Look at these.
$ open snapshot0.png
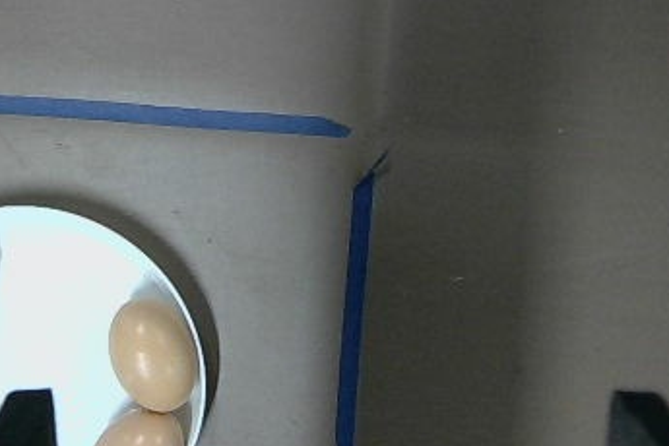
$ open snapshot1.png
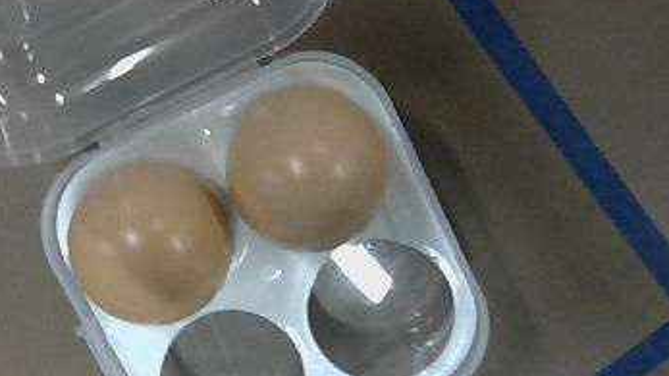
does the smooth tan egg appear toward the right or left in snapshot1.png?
Left.

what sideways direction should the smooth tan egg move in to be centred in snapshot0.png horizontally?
Right.

